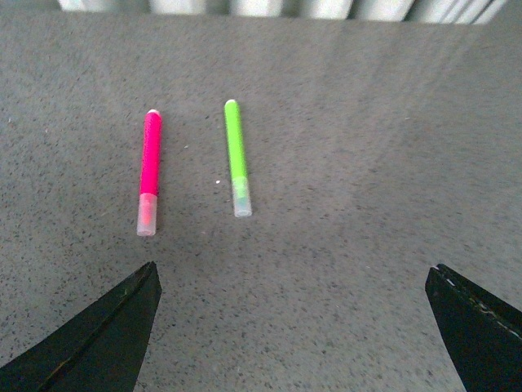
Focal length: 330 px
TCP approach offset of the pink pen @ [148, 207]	16.3 cm
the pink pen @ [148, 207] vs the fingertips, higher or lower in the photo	higher
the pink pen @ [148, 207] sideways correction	left: 10.7 cm
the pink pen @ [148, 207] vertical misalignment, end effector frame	down: 7.7 cm
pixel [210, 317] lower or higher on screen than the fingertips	lower
